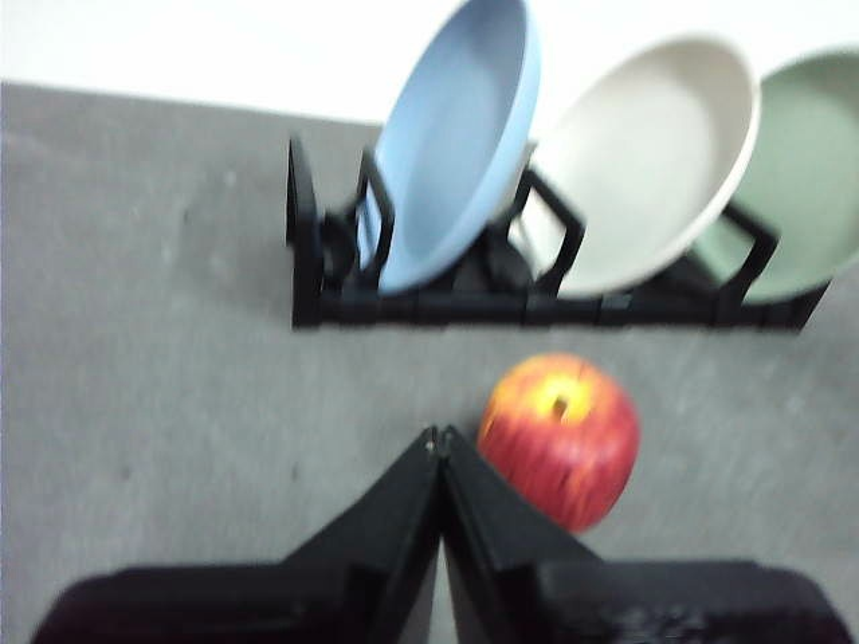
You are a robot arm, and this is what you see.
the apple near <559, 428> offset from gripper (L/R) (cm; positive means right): +5.0
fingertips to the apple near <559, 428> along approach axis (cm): 12.2
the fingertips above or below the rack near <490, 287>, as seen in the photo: below
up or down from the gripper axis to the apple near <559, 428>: down
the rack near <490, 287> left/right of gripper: right
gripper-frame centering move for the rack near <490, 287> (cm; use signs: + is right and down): [+3.7, +6.4]
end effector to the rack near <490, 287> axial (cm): 33.0
